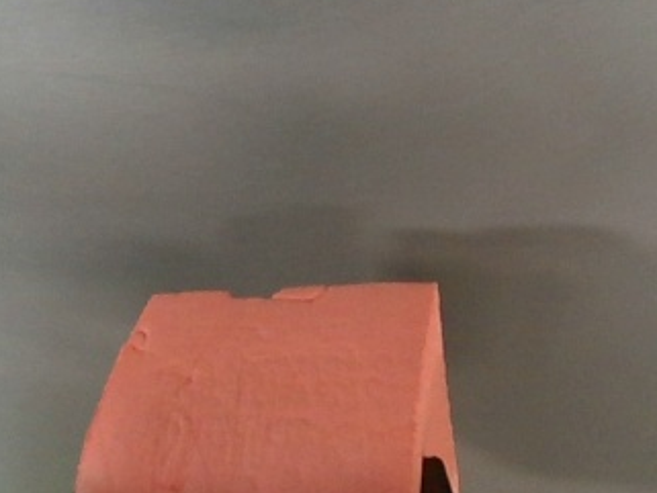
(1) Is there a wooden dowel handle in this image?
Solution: No
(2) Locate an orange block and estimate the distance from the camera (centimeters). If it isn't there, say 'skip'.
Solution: (269, 459), 13 cm
